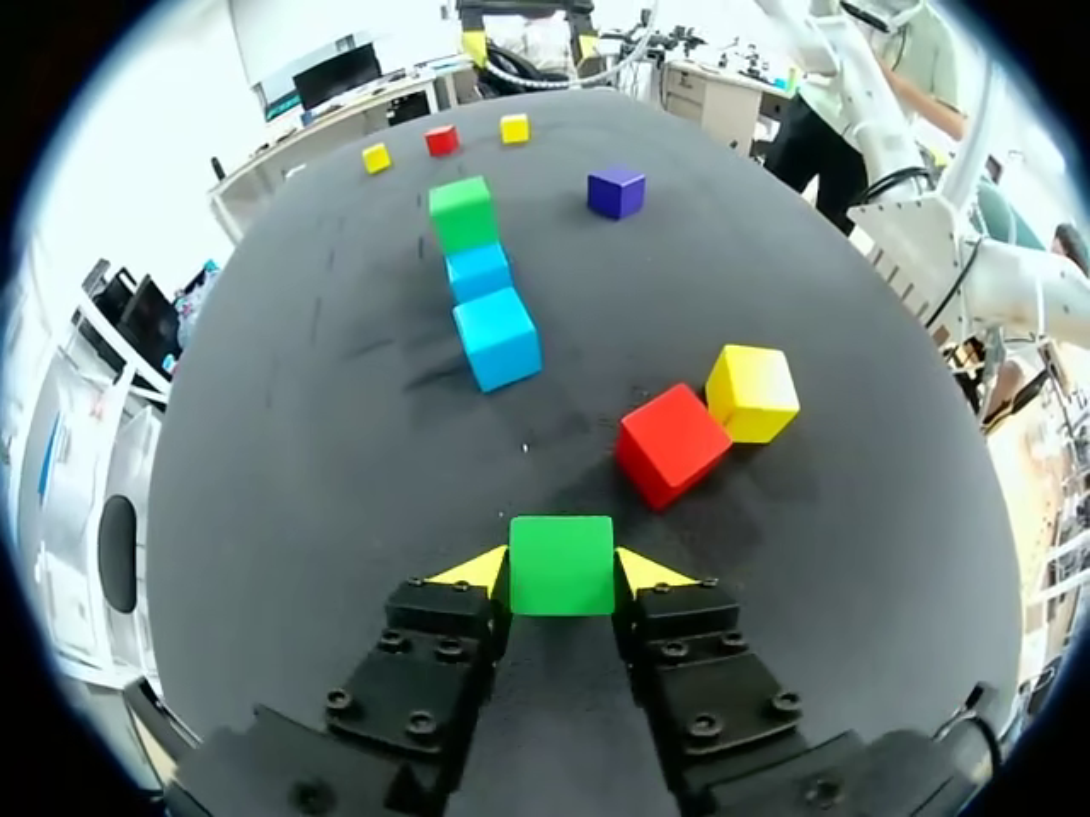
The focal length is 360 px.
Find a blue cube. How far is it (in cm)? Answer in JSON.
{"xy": [498, 331], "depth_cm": 14.2}
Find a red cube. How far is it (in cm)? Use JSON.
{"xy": [671, 441], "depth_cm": 11.6}
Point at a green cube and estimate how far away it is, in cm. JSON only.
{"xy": [562, 554], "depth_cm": 9.7}
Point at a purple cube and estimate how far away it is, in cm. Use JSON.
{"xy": [615, 191], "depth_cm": 20.9}
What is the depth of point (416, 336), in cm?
18.4
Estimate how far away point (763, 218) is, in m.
0.236
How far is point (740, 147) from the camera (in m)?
1.393
